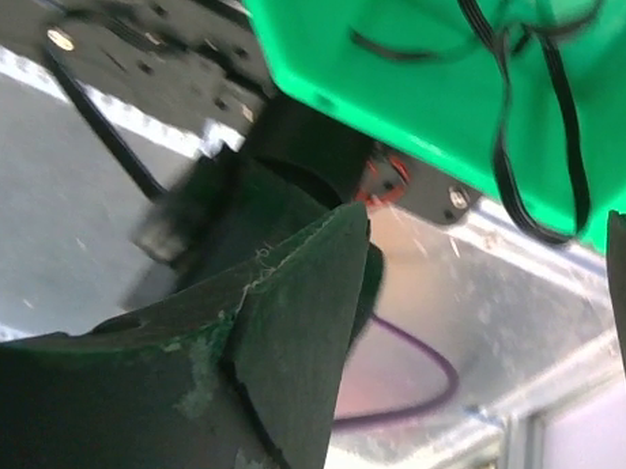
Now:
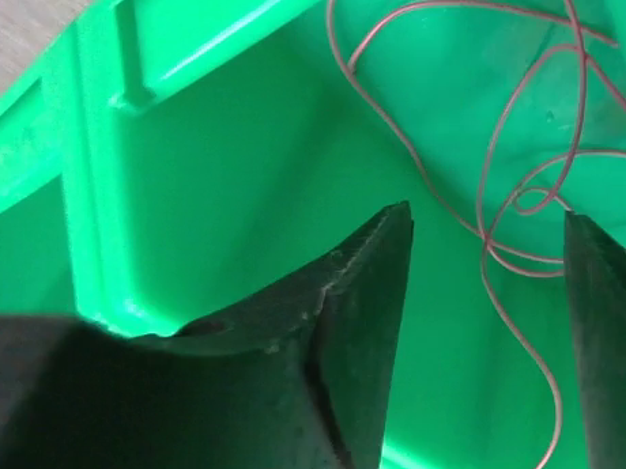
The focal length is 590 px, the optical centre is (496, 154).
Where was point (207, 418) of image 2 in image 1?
on the gripper
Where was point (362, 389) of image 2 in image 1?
on the gripper
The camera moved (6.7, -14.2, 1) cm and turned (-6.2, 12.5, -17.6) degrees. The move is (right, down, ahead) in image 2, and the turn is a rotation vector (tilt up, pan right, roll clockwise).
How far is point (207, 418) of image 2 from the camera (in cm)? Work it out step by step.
In image 1: it moves with the camera, so can't triangulate
Estimated depth ≈ 5.2 cm
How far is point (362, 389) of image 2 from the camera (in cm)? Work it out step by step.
In image 1: it moves with the camera, so can't triangulate
Estimated depth ≈ 9.8 cm
